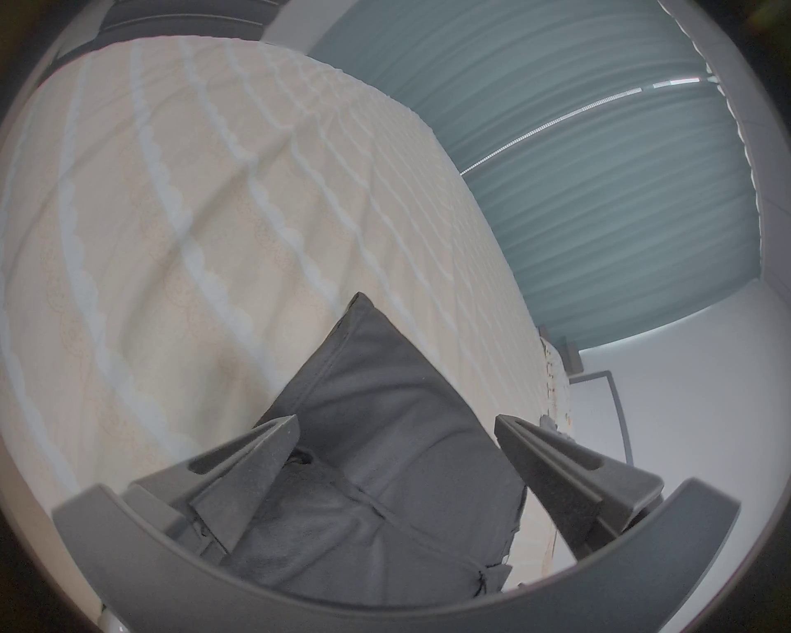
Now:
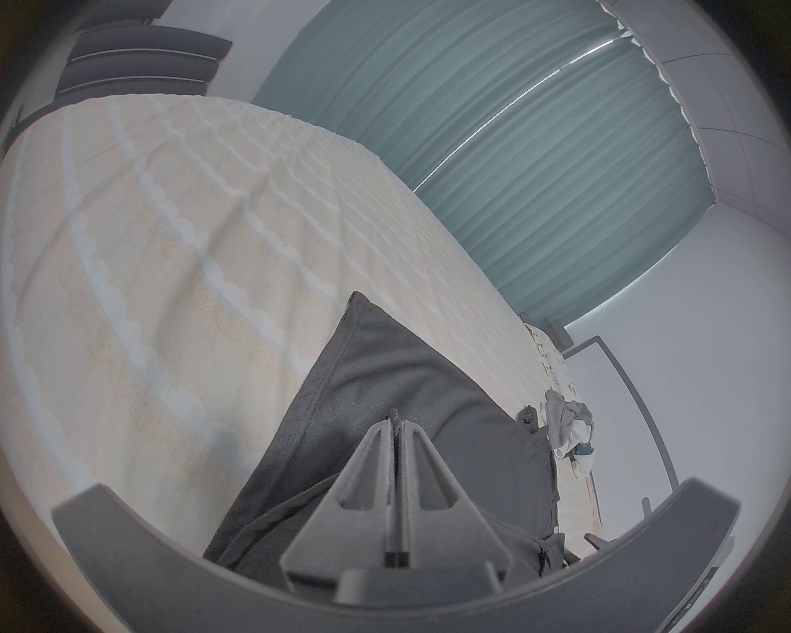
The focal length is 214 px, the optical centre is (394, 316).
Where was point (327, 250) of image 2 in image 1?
[339, 236]
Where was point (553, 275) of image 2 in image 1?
[583, 296]
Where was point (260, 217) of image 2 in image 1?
[266, 187]
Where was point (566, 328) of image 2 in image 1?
[581, 353]
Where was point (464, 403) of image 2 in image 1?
[452, 430]
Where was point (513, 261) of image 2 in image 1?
[547, 270]
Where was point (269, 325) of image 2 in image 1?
[247, 328]
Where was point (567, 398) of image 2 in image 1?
[560, 428]
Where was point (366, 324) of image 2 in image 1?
[363, 335]
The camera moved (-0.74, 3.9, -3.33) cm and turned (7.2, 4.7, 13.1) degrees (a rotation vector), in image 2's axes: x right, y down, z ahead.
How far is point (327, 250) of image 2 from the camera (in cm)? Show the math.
Match in image 1: (339, 236)
Lens distortion: small
With the camera's turn undone = (339, 236) rotated by (-7.2, -4.7, -13.1) degrees = (308, 280)
Shift in y = 280 - 250 = 30 px
Pixels from centre = 280 - 316 = -36 px
Depth = (focal length · move down - pixels from centre · move ahead) / shift = (214 · 3.9 - (-36) · (-3.33)) / 30 = (834.6 - 119.88) / 30 = 714.72 / 30 = 23.8 cm
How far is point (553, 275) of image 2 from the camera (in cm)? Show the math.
Match in image 1: (583, 296)
Lens distortion: too large to triangulate
Depth ≈ 143.3 cm
